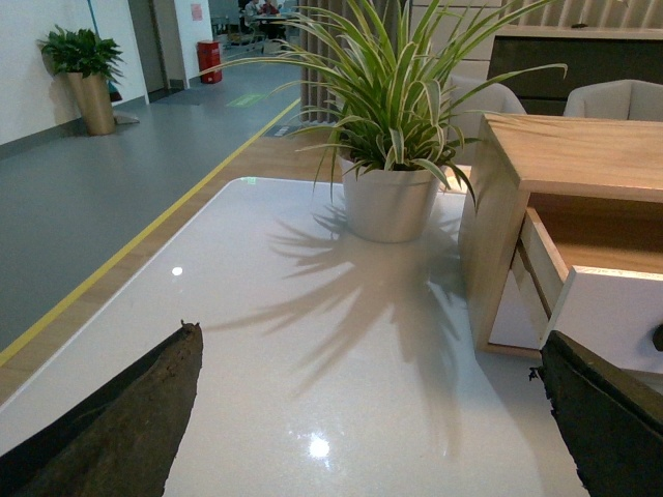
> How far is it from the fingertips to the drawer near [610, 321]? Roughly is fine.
25 centimeters.
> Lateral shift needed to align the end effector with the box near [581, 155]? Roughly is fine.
Right 24 centimeters.
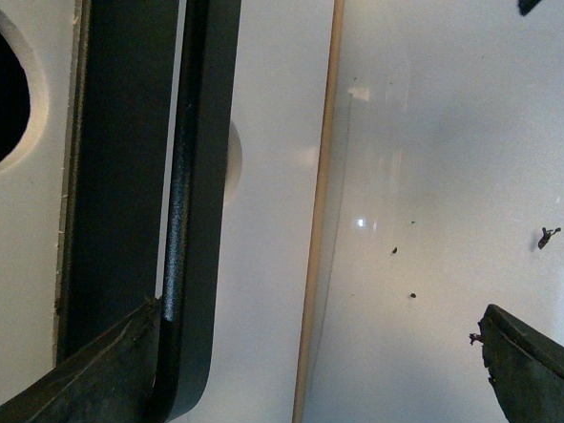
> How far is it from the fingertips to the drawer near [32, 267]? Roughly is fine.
7 centimeters.
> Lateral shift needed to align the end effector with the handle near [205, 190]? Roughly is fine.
Left 3 centimeters.
